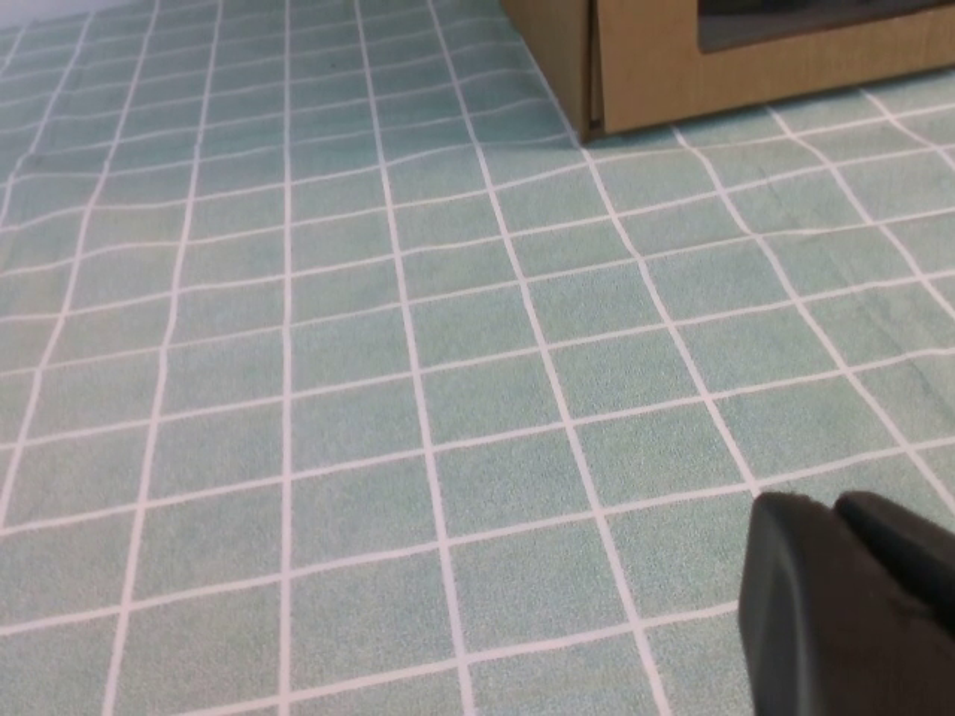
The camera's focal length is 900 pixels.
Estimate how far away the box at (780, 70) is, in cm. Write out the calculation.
Real span ≈ 18.7 cm
Edge pixels: (542, 70), (927, 70)
Span in pixels = 927 - 542 = 385 px
Depth = focal length * real span / span in pixels = 900 * 18.7 / 385 = 43.7 cm
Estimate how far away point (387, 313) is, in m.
0.357
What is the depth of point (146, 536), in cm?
28.6
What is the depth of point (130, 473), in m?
0.308
